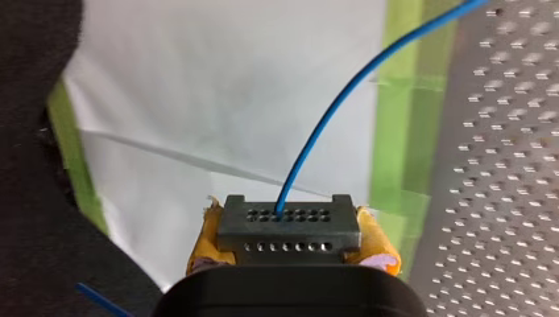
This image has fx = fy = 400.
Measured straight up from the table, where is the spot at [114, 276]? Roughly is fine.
Its height is 3 centimeters.
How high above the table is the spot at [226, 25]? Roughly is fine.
Its height is 0 centimeters.
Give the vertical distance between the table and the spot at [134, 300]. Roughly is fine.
It's 3 centimeters up.
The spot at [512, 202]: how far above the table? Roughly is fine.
It's 0 centimeters up.
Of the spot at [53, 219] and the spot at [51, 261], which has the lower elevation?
It's the spot at [53, 219].
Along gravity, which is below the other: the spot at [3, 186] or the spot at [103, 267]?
The spot at [103, 267] is lower.
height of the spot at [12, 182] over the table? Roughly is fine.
Its height is 7 centimeters.
